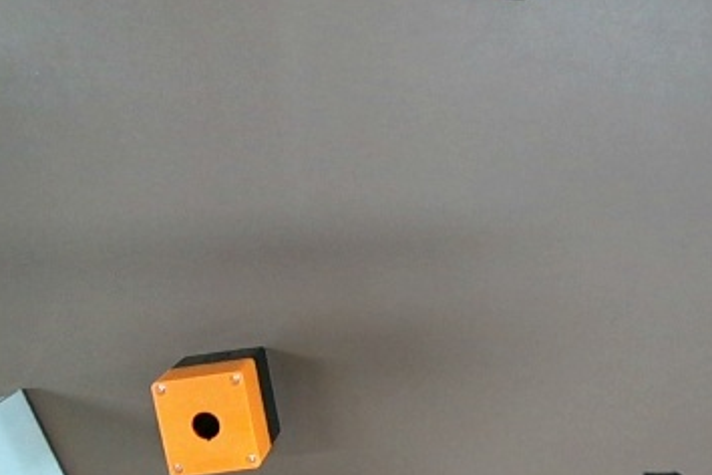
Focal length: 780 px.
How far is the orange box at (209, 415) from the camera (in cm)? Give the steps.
True size ≈ 8.8 cm
Edge pixels: (160, 425), (274, 403)
Apparent size = sqrt((274 - 160)^2 + (425 - 403)^2) = 116 px
Depth = focal length * true size / apparent size = 780 * 8.8 / 116 = 59.2 cm
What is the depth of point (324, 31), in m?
0.611
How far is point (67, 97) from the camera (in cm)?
62.3
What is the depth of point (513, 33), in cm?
60.8
